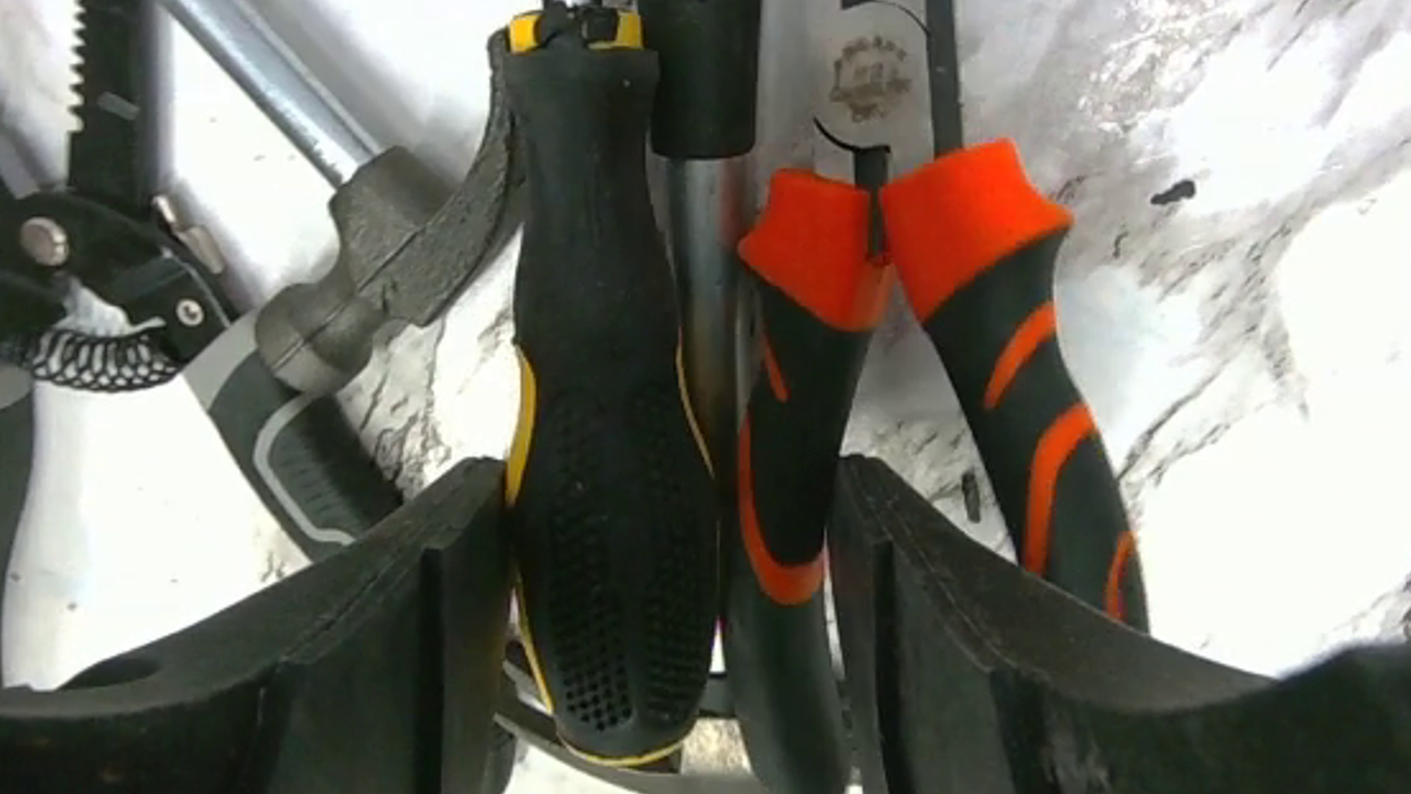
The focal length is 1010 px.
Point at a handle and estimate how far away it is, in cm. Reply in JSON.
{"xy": [611, 488], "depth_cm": 12.9}
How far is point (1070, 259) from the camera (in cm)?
15.0
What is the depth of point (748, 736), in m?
0.15
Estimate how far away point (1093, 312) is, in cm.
15.3
